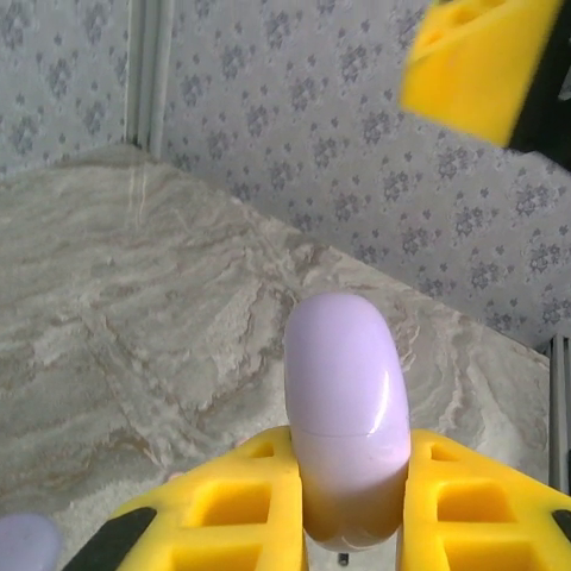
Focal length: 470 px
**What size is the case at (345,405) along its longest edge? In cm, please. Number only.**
4.4

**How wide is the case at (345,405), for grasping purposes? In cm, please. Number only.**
1.9

